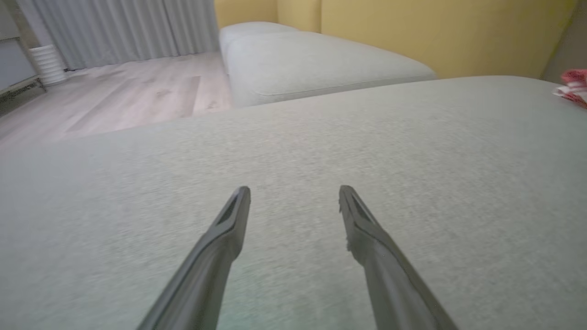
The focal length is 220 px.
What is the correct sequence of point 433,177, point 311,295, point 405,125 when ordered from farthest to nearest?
point 405,125, point 433,177, point 311,295

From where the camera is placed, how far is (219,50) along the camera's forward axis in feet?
9.971

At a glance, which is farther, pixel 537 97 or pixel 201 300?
pixel 537 97

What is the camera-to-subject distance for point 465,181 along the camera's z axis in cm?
17.1

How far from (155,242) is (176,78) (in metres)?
2.300

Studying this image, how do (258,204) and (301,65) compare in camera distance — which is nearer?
(258,204)

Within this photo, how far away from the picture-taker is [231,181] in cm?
18.7

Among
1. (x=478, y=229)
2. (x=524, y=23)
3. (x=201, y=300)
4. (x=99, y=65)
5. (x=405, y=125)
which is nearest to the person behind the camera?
(x=201, y=300)

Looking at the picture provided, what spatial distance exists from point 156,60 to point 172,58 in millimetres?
216

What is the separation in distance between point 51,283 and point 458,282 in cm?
23.8

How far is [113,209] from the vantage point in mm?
172

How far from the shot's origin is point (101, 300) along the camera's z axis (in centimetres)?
11.9

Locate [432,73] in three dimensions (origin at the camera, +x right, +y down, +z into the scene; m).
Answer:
(0.397, -0.290, 0.626)

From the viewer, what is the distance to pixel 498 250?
13.0 cm

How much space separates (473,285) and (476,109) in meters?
0.244

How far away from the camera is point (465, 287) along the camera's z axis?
11.7cm

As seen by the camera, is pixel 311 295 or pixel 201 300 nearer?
pixel 201 300

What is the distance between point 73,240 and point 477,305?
254 mm

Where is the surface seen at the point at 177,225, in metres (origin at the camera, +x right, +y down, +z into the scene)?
(-0.081, 0.035, 0.155)

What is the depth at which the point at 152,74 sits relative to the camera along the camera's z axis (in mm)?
2210

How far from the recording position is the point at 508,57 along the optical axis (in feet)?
1.828

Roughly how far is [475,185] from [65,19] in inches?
160.50

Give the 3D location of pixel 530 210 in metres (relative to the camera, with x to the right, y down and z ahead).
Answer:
(0.167, 0.025, 0.150)
